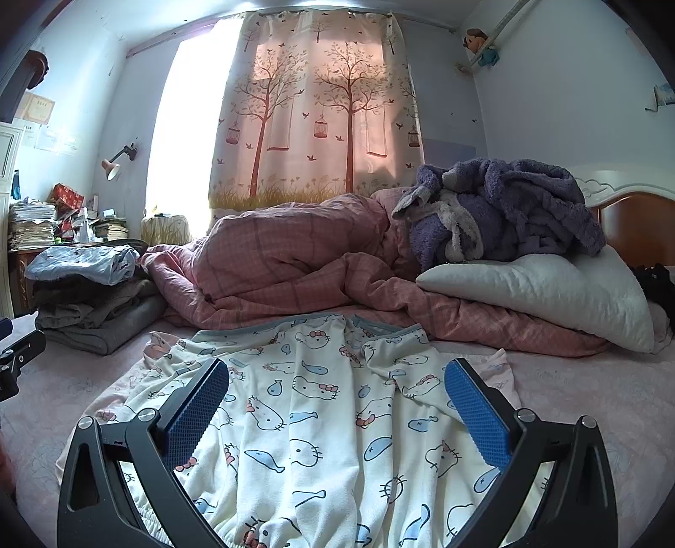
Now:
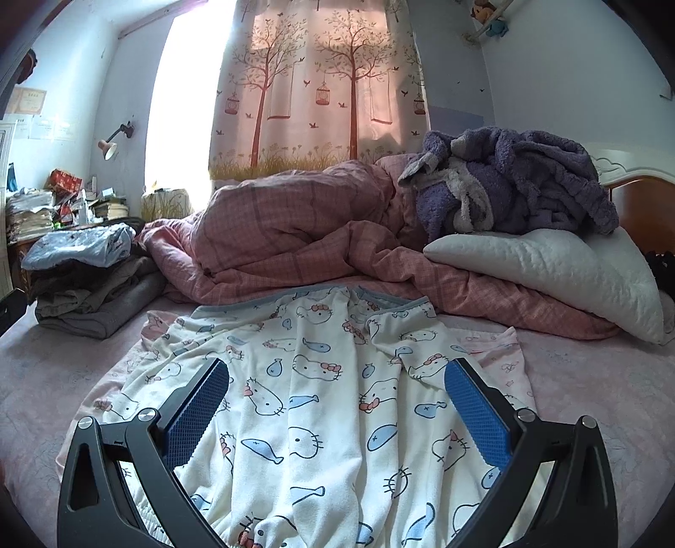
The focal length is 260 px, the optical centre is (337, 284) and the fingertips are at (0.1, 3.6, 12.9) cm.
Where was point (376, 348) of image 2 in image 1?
[371, 371]
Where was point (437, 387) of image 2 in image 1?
[429, 404]
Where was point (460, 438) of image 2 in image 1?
[452, 448]
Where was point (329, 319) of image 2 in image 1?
[326, 344]
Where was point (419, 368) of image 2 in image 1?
[412, 388]
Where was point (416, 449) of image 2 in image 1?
[410, 459]
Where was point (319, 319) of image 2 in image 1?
[317, 344]
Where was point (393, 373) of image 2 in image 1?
[388, 392]
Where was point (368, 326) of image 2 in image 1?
[364, 351]
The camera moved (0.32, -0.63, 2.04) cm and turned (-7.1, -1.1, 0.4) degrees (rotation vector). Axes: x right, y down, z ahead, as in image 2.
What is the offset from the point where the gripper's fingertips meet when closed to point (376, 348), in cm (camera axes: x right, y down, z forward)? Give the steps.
Same point in image 1: (371, 371)
Lens distortion: too large to triangulate
Depth by eye: about 28.5 cm
Right of the camera: about 4.3 cm
Down from the camera: about 7.2 cm
From the fingertips = (right, down, depth) - fingertips = (4.3, 7.2, 28.5) - (0.1, 3.6, 12.9) = (4.2, 3.6, 15.6) cm
If I closed now, would that point be between the fingertips? no
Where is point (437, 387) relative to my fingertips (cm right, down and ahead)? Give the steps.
Same point in image 1: (429, 404)
Lens distortion: too large to triangulate
Depth by eye: about 21.0 cm
Right of the camera: about 9.1 cm
Down from the camera: about 9.4 cm
From the fingertips = (right, down, depth) - fingertips = (9.1, 9.4, 21.0) - (0.1, 3.6, 12.9) = (9.0, 5.8, 8.1) cm
If I closed now, would that point be between the fingertips? no
